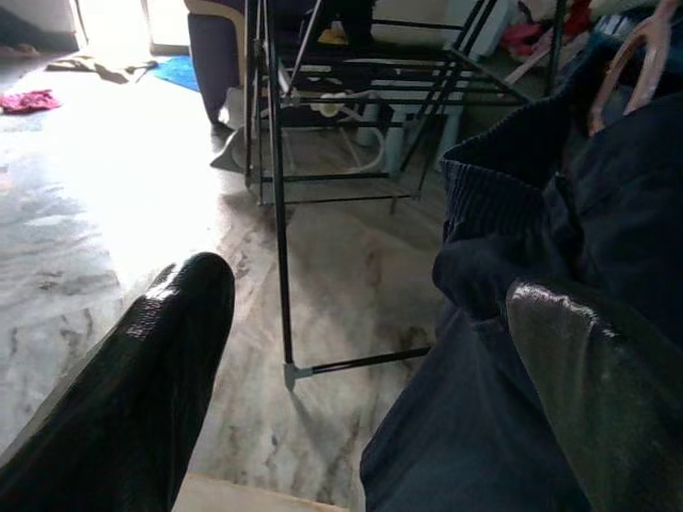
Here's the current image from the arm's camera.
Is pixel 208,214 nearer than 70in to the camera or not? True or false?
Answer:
true
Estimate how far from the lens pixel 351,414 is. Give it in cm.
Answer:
85.5cm
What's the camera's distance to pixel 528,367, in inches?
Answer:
3.7in
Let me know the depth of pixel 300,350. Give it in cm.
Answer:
95.7cm
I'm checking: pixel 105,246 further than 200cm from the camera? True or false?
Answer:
false
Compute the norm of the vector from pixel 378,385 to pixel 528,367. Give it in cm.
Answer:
85.2cm
